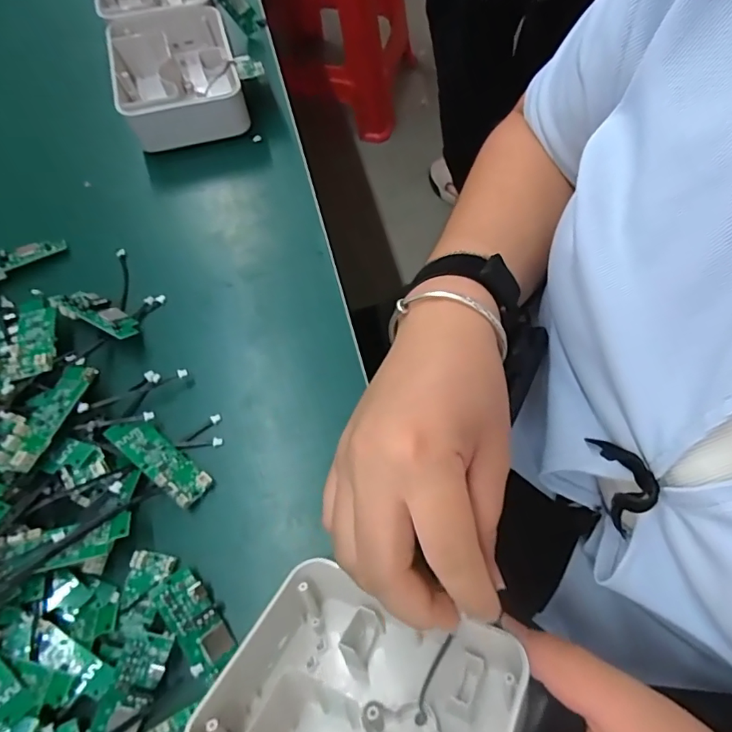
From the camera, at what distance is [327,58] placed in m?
1.594

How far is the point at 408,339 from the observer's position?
9.71 inches

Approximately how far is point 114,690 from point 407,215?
3.942 ft

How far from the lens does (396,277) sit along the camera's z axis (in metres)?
1.457

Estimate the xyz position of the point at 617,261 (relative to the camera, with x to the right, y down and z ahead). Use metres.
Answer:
(0.114, -0.047, 0.213)

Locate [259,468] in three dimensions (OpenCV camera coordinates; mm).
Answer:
(-67, 66, 331)

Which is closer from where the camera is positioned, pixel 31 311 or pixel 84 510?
pixel 84 510

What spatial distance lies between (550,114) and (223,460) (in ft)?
0.995

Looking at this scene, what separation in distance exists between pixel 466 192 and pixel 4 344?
0.324 meters

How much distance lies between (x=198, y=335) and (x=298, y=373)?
81mm

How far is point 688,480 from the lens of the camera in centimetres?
19.9

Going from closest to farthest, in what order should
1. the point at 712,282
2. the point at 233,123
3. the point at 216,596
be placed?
1. the point at 712,282
2. the point at 216,596
3. the point at 233,123

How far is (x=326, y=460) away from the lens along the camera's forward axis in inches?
12.96

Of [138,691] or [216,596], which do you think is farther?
[216,596]

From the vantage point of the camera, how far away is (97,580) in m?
0.307

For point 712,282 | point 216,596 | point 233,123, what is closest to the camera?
point 712,282

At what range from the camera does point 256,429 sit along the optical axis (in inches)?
13.43

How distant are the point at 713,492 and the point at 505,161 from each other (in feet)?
0.787

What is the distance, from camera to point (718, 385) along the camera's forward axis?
18.1 centimetres

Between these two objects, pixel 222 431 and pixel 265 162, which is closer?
pixel 222 431

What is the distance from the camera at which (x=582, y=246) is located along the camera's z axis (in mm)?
227

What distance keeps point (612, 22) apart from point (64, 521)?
1.329 feet

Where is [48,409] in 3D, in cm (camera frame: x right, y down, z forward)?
(-19.1, 2.6, 32.2)
